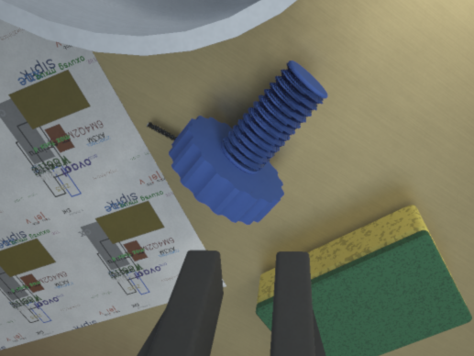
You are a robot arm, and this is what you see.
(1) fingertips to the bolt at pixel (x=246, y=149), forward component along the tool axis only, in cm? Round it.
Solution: approximately 7 centimeters
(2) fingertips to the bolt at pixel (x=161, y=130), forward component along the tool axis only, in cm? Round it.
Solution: approximately 9 centimeters
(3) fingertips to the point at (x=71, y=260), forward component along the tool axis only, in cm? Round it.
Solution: approximately 10 centimeters
